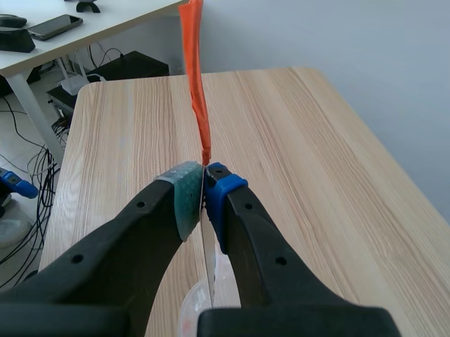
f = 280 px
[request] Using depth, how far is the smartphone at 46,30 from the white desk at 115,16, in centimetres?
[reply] 21
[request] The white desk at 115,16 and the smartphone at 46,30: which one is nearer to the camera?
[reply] smartphone
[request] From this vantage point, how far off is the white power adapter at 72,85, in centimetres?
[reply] 103
